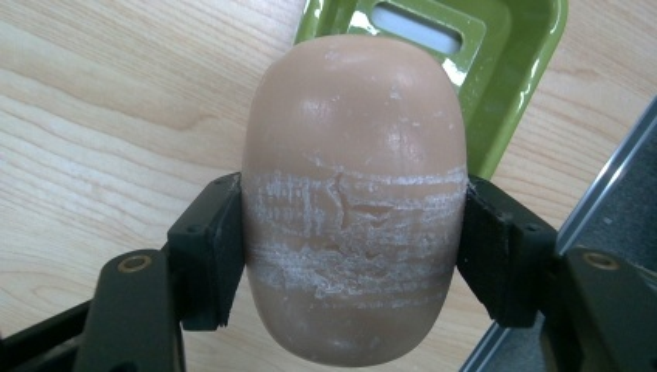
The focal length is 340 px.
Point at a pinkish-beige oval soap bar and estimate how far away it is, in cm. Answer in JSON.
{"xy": [354, 174], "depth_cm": 6.5}
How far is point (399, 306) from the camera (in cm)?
7.6
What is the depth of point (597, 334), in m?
0.049
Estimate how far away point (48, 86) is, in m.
0.151
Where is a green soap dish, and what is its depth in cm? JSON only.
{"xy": [501, 34], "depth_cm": 14.4}
